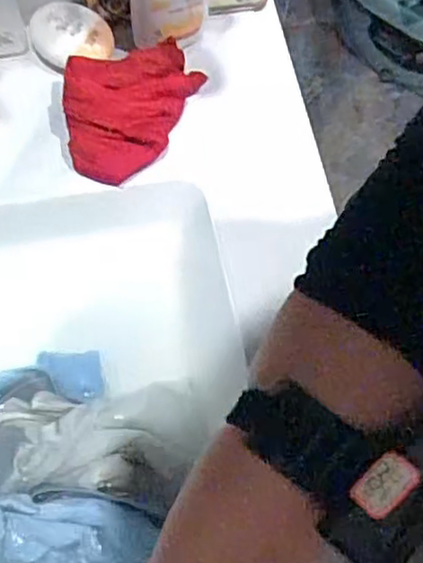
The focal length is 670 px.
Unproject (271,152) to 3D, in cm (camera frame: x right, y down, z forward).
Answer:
(5.1, -11.1, 58.6)

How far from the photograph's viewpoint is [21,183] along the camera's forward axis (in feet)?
1.844

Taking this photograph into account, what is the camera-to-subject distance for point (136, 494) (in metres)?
0.531

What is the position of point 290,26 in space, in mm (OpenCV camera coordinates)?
(186, -603, 1631)

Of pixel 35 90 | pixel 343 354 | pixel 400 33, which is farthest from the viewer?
pixel 400 33

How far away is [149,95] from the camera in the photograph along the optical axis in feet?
1.800

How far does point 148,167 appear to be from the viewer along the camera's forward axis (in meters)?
0.563

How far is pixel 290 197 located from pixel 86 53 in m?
0.215

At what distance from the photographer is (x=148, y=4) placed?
0.561 metres

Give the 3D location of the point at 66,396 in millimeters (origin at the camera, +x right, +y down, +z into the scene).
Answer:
(-125, 99, 565)

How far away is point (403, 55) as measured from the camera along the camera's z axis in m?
1.517

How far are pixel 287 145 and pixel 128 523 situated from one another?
1.128ft

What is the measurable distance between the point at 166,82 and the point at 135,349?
0.243 m

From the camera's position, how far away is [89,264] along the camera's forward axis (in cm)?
59.9

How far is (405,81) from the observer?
1569 millimetres

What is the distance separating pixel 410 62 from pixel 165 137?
113.9 cm

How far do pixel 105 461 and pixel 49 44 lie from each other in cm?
35.6

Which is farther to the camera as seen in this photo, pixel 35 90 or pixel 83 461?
pixel 35 90

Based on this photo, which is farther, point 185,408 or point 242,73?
point 242,73

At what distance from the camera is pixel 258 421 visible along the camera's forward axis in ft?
1.052

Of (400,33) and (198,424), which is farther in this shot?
(400,33)

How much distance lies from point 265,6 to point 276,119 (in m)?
0.120

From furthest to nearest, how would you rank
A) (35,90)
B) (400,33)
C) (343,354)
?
1. (400,33)
2. (35,90)
3. (343,354)
